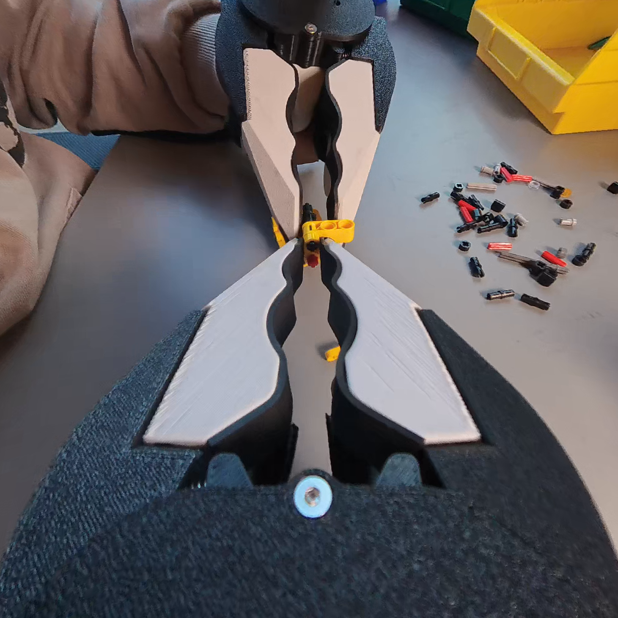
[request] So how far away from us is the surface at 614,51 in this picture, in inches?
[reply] Roughly 9.4 in from the viewpoint.
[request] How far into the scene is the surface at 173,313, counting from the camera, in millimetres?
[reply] The surface at 173,313 sits about 221 mm away.
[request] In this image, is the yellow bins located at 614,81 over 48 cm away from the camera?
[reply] No.
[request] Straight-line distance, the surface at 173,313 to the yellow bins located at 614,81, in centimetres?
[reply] Roughly 39.5 cm in a straight line.
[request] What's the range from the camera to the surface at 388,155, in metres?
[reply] The depth is 0.301 m.
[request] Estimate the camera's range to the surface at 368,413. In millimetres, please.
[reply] Maybe 70 mm.
